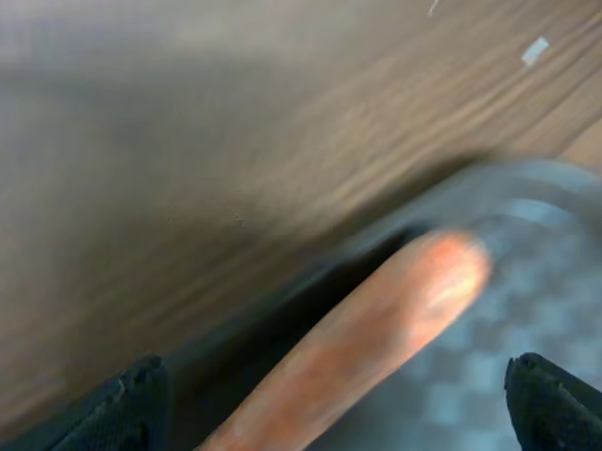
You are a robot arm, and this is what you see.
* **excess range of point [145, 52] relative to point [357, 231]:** 2.9 centimetres.
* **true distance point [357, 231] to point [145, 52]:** 12.3 centimetres.
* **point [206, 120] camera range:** 19.1 centimetres.
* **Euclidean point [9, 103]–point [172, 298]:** 10.9 centimetres.
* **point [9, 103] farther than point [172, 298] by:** 2.8 centimetres.
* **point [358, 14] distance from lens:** 21.4 centimetres.
